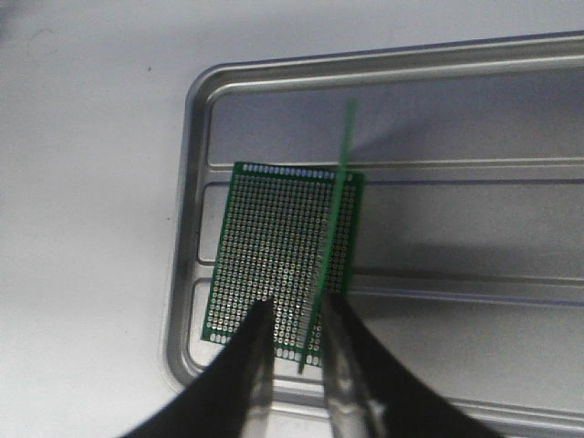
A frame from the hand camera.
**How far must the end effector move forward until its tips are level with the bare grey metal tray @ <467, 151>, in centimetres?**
8.0cm

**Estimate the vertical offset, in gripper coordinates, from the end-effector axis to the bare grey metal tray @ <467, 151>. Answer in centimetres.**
up by 2.9cm

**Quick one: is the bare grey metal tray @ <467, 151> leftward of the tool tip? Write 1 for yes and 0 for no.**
0

